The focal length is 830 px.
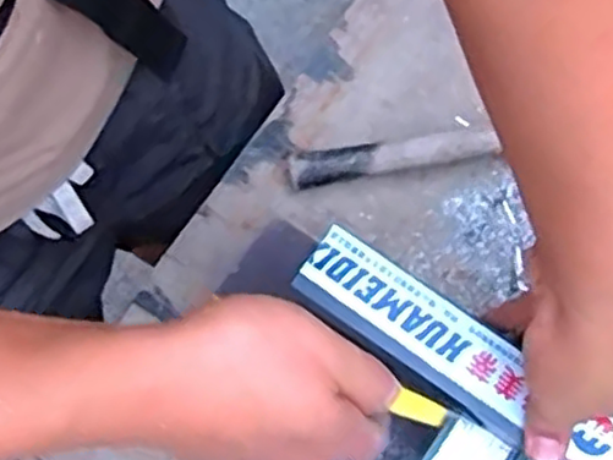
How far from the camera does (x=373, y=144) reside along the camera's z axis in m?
0.66

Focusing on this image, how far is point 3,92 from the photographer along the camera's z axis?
425mm

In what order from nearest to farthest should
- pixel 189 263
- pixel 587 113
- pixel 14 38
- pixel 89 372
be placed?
pixel 587 113, pixel 89 372, pixel 14 38, pixel 189 263

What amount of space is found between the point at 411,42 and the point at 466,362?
36.9 centimetres

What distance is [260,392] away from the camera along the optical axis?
353 mm

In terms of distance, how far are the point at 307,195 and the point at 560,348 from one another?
34.7 centimetres

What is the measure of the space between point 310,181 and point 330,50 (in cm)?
12.2

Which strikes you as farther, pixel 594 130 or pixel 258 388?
pixel 258 388

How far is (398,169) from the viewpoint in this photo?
662 millimetres

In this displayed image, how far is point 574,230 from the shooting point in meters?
0.32

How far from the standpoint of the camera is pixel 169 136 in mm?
663

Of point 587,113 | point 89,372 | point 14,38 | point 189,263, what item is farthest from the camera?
point 189,263

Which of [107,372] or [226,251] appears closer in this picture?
[107,372]

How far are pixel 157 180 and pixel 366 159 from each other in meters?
0.19

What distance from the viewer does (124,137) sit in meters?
0.64

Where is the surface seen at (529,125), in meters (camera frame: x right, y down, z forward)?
(0.084, -0.040, 0.308)

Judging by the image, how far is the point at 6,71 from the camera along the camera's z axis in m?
0.42

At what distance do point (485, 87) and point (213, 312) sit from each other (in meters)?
0.15

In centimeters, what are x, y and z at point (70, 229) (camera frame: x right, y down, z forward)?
(-16.6, 0.0, 60.0)

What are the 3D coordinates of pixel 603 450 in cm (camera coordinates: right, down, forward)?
(15.8, 11.8, 42.8)

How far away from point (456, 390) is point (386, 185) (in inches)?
10.31

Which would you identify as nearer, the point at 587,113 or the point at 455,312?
the point at 587,113

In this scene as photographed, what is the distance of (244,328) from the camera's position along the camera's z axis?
353mm
